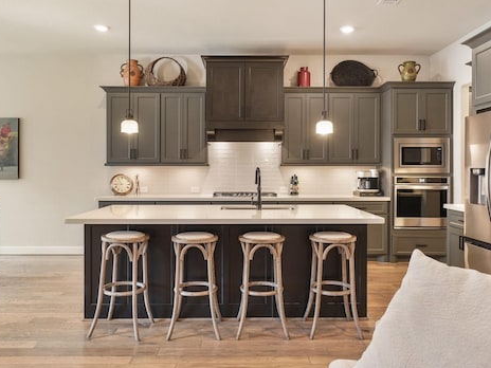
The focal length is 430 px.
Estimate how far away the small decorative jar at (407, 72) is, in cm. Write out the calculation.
Edges: (397, 67), (421, 67)
Real size ≈ 31.3 cm
Apparent size = 421 - 397 = 24 px
Distance from the camera = focal length * real size / apparent size = 430 * 31.3 / 24 = 560.8 cm
